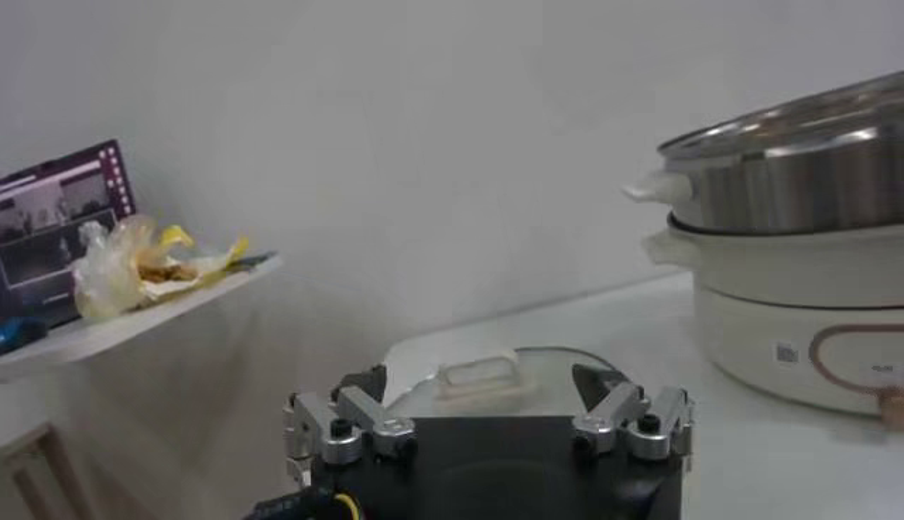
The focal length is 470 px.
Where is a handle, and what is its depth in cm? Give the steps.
Pixel: (667, 187)
Edge pixels: (630, 184), (692, 190)
Apparent span = sqrt((692 - 630)^2 + (190 - 184)^2) = 62 px
Physical span ≈ 5.5 cm
Depth = focal length * physical span / apparent span = 470 * 5.5 / 62 = 41.7 cm
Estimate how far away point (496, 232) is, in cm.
77.2
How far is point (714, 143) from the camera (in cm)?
36.1
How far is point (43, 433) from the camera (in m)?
1.06
